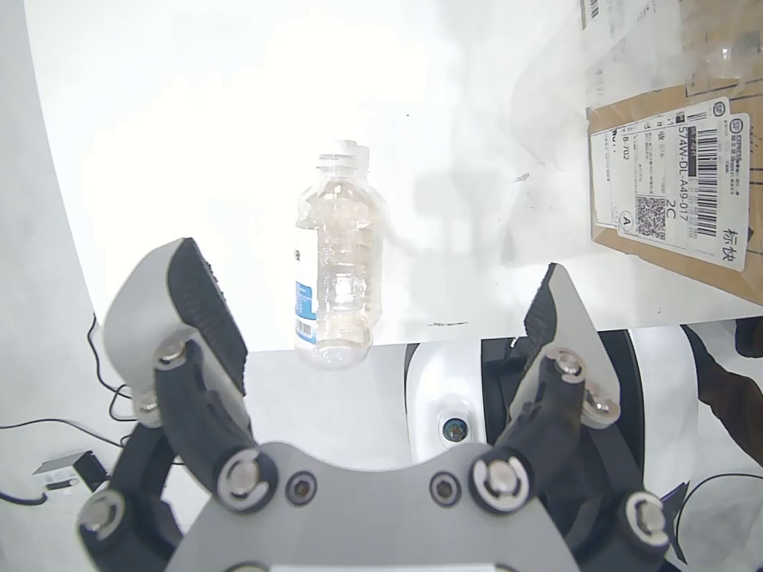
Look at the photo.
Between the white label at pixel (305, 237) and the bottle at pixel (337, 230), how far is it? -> 26 millimeters
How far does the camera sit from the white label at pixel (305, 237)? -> 257 millimeters
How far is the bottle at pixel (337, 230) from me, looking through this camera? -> 269 millimeters
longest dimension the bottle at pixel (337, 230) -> 190 millimeters
